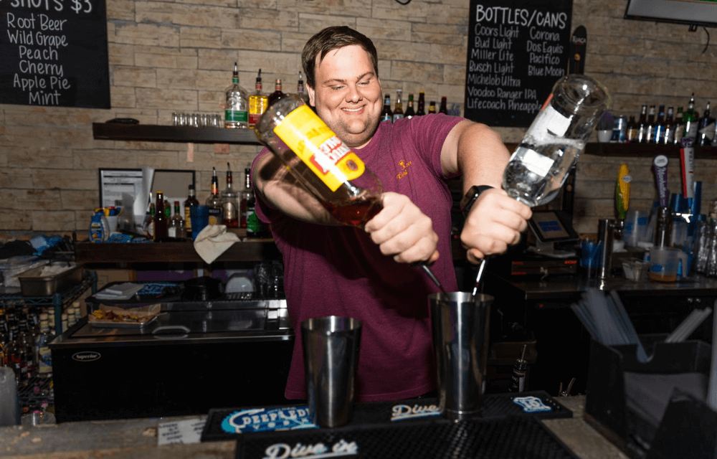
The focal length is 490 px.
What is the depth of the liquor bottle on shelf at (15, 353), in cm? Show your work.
Edges: (12, 320), (19, 385)
True span ≈ 29.7 cm
Apparent span = √((19 - 12)² + (385 - 320)²) = 65 px
Distance = focal length · true span / apparent span = 490 · 29.7 / 65 = 223.9 cm
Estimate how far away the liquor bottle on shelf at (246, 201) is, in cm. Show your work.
Edges: (248, 167), (246, 227)
True span ≈ 33.5 cm
Apparent span = √((248 - 246)² + (227 - 167)²) = 60 px
Distance = focal length · true span / apparent span = 490 · 33.5 / 60 = 273.6 cm
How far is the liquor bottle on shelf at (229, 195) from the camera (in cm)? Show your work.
Edges: (228, 162), (232, 227)
True span ≈ 37.4 cm
Apparent span = √((232 - 228)² + (227 - 162)²) = 65 px
Distance = focal length · true span / apparent span = 490 · 37.4 / 65 = 281.9 cm
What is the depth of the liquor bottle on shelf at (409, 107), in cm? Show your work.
Edges: (413, 94), (408, 118)
True span ≈ 14.5 cm
Apparent span = √((413 - 408)² + (118 - 94)²) = 25 px
Distance = focal length · true span / apparent span = 490 · 14.5 / 25 = 284.2 cm
